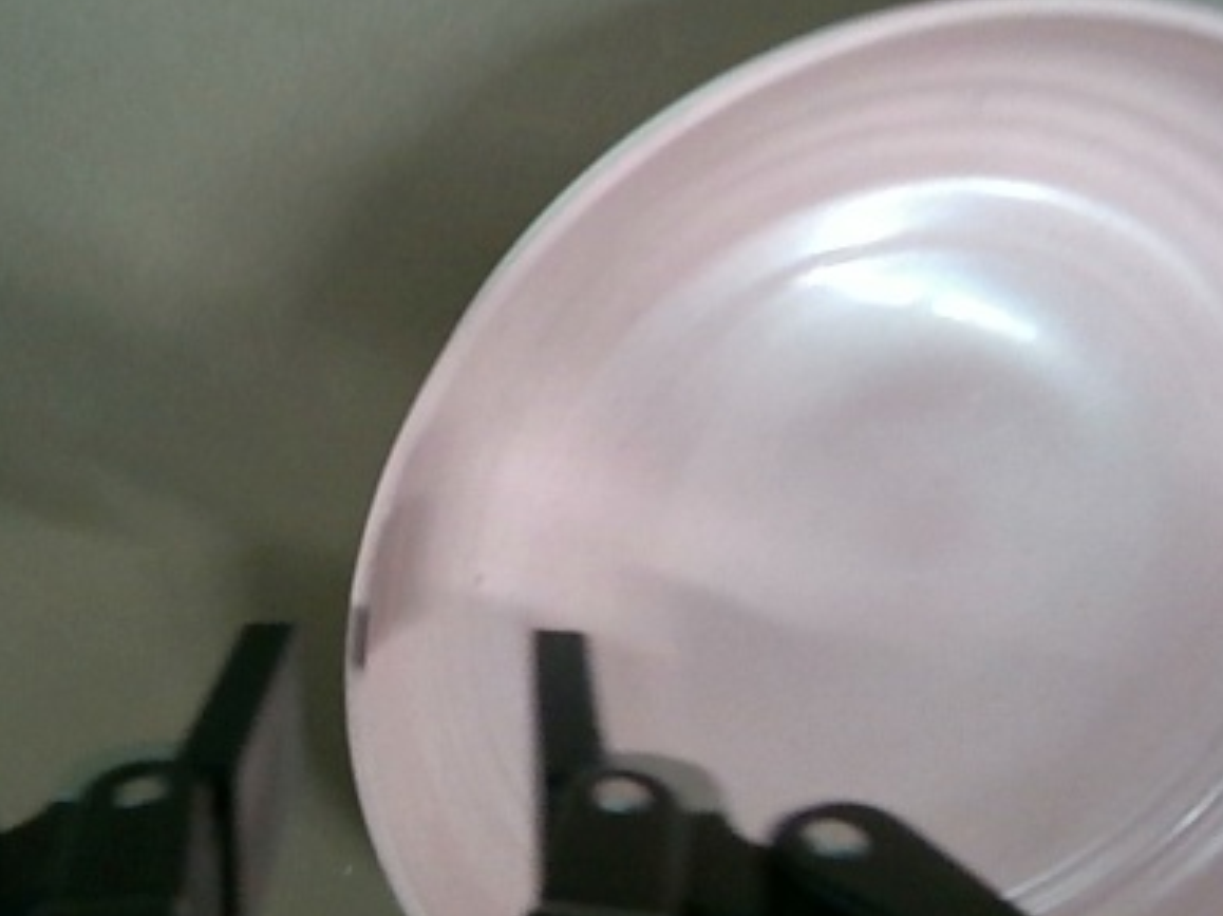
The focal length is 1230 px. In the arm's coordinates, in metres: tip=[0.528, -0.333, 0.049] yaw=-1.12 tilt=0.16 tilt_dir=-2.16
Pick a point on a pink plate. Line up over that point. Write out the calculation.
Pink plate: pixel (980, 410)
Where the gripper would land: (407, 652)
Error right in the image ≈ 0.096 m
Error up in the image ≈ 0.029 m
Image right, in the arm's axes = (cos(yaw), sin(yaw)) = (cos(-1.12), sin(-1.12)) = (0.436, -0.900)
Image up, in the arm's axes = (-sin(yaw), cos(yaw)) = (0.900, 0.436)
Move = error right × image right + error up × image up = 0.096 × (0.436, -0.900) + 0.029 × (0.900, 0.436) = (0.068, -0.074) m
Goal = tip + move = (0.528, -0.333) + (0.068, -0.074) = (0.596, -0.407) m
Distance to move = √(0.068² + (-0.074)²) = 0.100 m
Lined up to begin with (within 0.02 m)? 0.100 ≥ 0.02, so no
